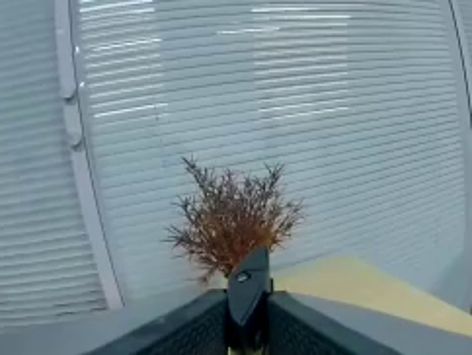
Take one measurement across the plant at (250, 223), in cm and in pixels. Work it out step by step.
Real size ≈ 18.7 cm
Edges: (184, 218), (292, 227)
Size in the image = √((292 − 184)² + (227 − 218)²) = 108 px
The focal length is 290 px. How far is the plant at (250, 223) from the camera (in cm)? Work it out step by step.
Depth = focal length × real size ÷ size in the image = 290 × 18.7 ÷ 108 = 50.2 cm
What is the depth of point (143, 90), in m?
0.596
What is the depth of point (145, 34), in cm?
59.4
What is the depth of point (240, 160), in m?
0.650
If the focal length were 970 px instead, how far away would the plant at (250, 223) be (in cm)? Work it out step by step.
Depth = focal length × real size ÷ size in the image = 970 × 18.7 ÷ 108 = 168.0 cm
